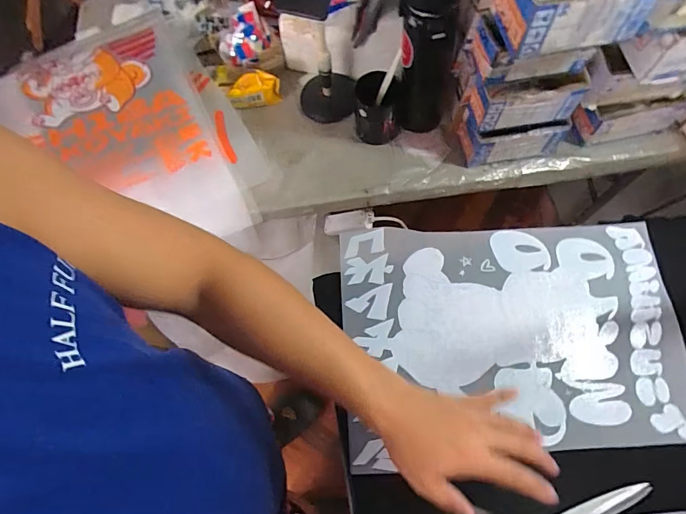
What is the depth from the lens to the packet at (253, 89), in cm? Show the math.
Opposite edges: (226, 91), (280, 91)
True span across the view ≈ 10.0 cm
Span in pixels = 280 − 226 = 54 px
Focal length ≈ 410 px
Depth = focal length × true span / span in pixels = 410 × 10.0 / 54 = 75.9 cm
